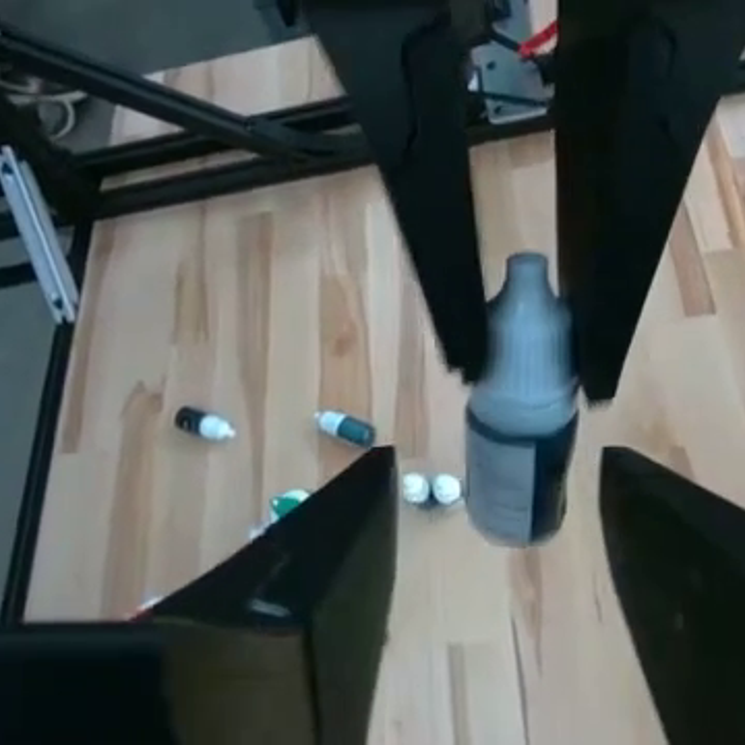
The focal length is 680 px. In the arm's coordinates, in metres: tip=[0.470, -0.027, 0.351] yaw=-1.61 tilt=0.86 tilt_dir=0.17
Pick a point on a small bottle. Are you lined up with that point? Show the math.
Small bottle: at (348, 427)
Where the gripper would land if lowered vertically: (512, 481)
Offset right in the picture ≈ -0.164 m
Offset up in the picture ≈ 0.152 m
Picture right, in the arm's axes = (cos(yaw), sin(yaw)) = (cos(-1.61), sin(-1.61)) = (-0.039, -0.999)
Picture up, in the arm's axes = (-sin(yaw), cos(yaw)) = (0.999, -0.039)
Move = offset right · picture right + offset up · picture up = -0.164 · (-0.039, -0.999) + 0.152 · (0.999, -0.039) = (0.158, 0.158) m
Target = tip + move = (0.470, -0.027) + (0.158, 0.158) = (0.628, 0.131) m
Distance to move = √(0.158² + 0.158²) = 0.223 m
Lined up (within 0.02 m)? 0.223 ≥ 0.02, so no
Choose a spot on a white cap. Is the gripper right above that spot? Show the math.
White cap: at (443, 485)
Where the gripper would land if lowered vertically: (512, 481)
Offset right in the picture ≈ -0.090 m
Offset up in the picture ≈ 0.102 m
Picture right, in the arm's axes = (cos(yaw), sin(yaw)) = (cos(-1.61), sin(-1.61)) = (-0.039, -0.999)
Picture up, in the arm's axes = (-sin(yaw), cos(yaw)) = (0.999, -0.039)
Move = offset right · picture right + offset up · picture up = -0.090 · (-0.039, -0.999) + 0.102 · (0.999, -0.039) = (0.105, 0.086) m
Target = tip + move = (0.470, -0.027) + (0.105, 0.086) = (0.575, 0.059) m
Distance to move = √(0.105² + 0.086²) = 0.136 m
Lined up (within 0.02 m)? 0.136 ≥ 0.02, so no
